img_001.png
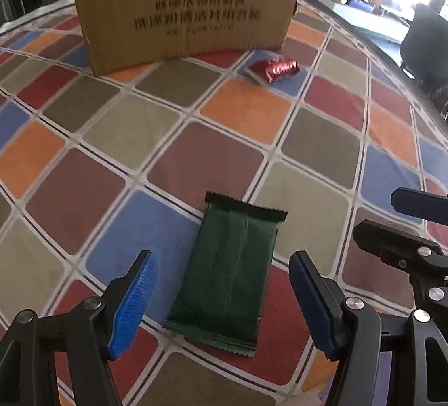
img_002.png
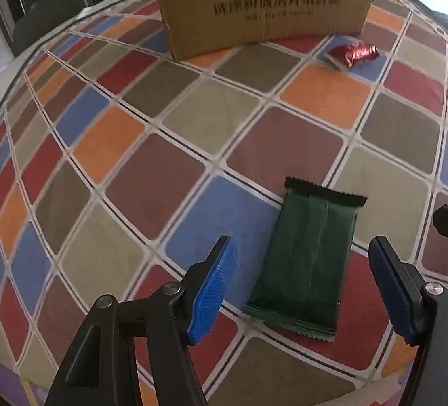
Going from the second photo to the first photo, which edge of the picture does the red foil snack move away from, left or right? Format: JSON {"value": "right"}
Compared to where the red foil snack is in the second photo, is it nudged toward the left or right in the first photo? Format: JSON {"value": "left"}
